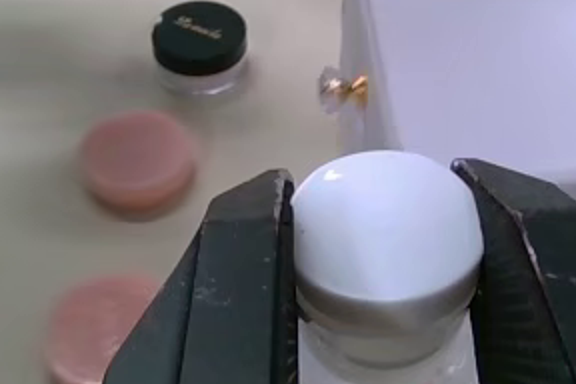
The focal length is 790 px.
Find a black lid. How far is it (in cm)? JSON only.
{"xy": [199, 37], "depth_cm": 42.7}
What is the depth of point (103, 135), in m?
0.389
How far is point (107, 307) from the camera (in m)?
0.322
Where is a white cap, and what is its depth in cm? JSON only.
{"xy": [387, 221], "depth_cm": 8.6}
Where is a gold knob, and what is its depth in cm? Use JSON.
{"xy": [337, 91], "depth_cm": 30.9}
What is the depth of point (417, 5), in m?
0.293
